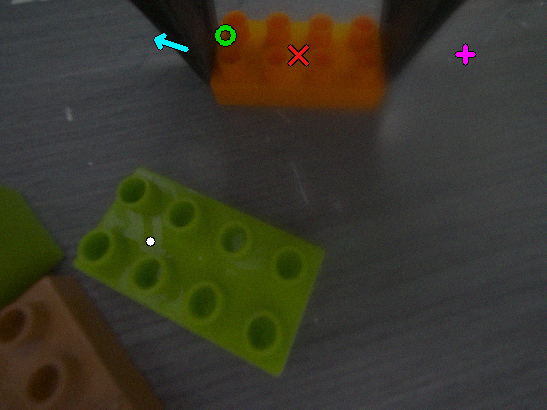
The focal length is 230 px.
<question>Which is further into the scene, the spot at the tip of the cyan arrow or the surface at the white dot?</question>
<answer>The spot at the tip of the cyan arrow.</answer>
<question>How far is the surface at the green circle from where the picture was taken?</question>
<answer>About 85 millimetres.</answer>
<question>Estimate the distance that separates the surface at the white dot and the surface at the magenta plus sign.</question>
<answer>About 139 millimetres.</answer>
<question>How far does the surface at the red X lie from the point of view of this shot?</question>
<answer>About 83 millimetres.</answer>
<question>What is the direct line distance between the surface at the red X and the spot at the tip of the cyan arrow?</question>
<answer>About 65 millimetres.</answer>
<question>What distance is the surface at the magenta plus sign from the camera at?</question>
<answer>About 94 millimetres.</answer>
